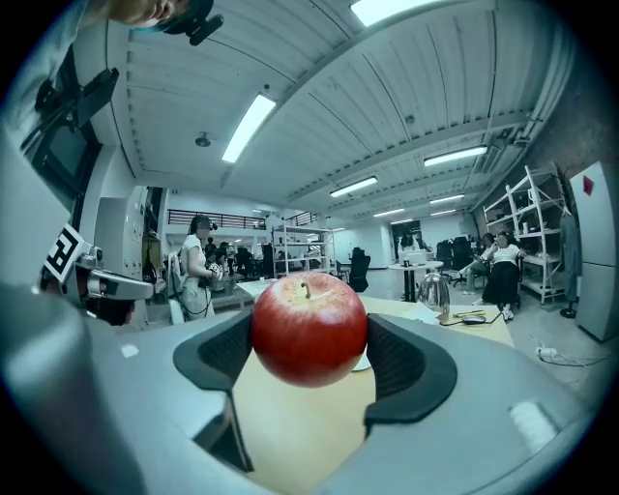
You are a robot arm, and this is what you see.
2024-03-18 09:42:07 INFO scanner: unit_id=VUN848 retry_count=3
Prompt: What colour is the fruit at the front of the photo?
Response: Mostly red

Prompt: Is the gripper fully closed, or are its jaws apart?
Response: Jaws apart, around an object

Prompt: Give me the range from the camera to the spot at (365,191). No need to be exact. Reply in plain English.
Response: The spot at (365,191) has a depth from the camera of 4.1 meters.

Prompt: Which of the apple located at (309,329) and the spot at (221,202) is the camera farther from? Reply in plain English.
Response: For the apple located at (309,329) versus the spot at (221,202), the deeper object is the spot at (221,202).

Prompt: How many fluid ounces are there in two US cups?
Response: There are 16 US fluid ounces in two US cups.

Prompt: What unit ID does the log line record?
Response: The log line records the unit ID VUN848.

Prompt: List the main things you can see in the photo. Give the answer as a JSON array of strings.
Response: ["apple", "gripper", "table", "people", "shelves", "ceiling lights", "chairs", "black and white square marker"]

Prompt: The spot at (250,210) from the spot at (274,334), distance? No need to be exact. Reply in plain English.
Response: From the spot at (250,210) to the spot at (274,334) it is 7.7 meters.

